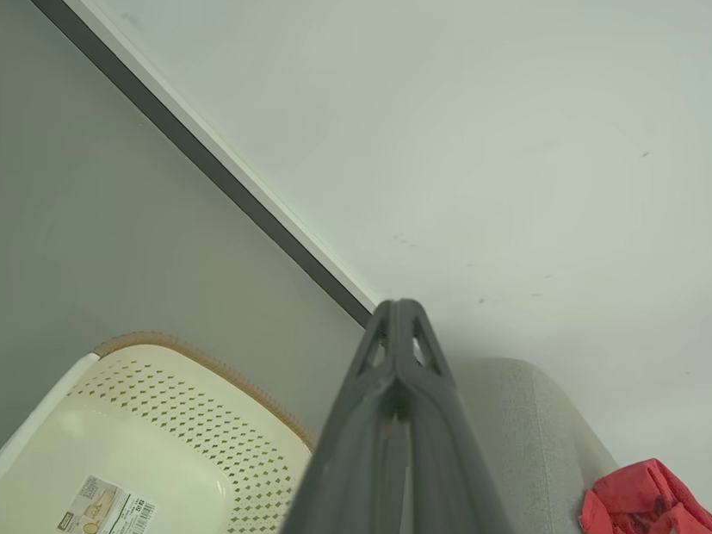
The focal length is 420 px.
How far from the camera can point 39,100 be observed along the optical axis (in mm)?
561

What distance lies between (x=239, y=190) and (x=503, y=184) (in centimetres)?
42.2

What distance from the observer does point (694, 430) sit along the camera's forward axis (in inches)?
35.69

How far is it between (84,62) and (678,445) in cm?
147.8

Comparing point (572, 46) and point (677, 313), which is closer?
point (572, 46)

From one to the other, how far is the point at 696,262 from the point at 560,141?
1.112 feet

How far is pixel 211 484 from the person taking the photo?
0.527 metres

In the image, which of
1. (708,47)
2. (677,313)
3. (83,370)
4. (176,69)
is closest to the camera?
(83,370)

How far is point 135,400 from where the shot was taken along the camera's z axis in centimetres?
45.3

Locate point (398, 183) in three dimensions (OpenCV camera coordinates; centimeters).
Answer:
(6.9, -13.1, 66.0)

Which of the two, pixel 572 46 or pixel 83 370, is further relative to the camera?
pixel 572 46

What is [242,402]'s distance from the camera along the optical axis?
447mm

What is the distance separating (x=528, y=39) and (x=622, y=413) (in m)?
0.868

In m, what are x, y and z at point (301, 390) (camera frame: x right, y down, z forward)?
(-0.090, 0.209, 0.700)

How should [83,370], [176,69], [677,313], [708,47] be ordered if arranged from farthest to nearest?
[677,313] → [176,69] → [708,47] → [83,370]

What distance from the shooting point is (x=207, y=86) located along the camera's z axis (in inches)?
24.34

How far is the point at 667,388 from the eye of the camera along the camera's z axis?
837 mm

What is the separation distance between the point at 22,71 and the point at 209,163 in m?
0.248

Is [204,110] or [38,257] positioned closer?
[38,257]

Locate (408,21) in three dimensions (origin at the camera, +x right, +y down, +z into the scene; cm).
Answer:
(6.7, -30.4, 52.6)

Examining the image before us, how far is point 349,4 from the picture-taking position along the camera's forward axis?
0.527m

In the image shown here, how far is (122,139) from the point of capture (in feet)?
2.089

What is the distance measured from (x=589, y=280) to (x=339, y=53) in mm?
551
